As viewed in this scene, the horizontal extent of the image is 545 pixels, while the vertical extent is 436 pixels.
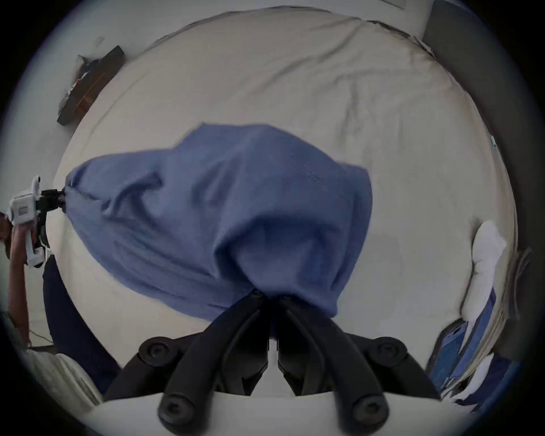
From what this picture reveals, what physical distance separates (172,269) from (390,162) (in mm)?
240

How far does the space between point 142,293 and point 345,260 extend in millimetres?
215

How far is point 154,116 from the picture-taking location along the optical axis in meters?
0.173

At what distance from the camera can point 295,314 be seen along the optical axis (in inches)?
2.78

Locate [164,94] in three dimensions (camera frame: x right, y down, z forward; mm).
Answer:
(-190, -219, 185)

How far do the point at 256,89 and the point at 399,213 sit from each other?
210mm

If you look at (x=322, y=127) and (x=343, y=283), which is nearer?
(x=343, y=283)

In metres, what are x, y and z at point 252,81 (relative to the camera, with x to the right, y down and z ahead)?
(-0.027, -0.182, 0.163)

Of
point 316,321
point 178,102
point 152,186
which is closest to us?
point 316,321

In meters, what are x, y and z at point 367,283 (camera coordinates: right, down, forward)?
(0.079, 0.055, 0.112)

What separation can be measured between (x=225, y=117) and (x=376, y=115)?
17.5 cm

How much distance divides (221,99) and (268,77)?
70 mm

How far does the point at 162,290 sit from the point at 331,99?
283 millimetres

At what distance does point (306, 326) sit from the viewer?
0.061 metres

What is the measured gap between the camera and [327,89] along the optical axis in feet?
0.490

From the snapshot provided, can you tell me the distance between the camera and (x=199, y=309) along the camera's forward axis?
0.417 feet

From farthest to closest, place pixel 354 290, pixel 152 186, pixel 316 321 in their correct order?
1. pixel 152 186
2. pixel 354 290
3. pixel 316 321

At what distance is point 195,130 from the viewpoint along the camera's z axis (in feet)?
0.499

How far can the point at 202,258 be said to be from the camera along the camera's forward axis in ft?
0.416

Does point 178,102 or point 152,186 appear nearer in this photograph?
point 152,186

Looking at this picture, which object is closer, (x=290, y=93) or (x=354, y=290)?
(x=354, y=290)

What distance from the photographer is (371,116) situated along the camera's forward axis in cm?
13.8

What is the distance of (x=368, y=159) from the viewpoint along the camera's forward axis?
0.130 meters
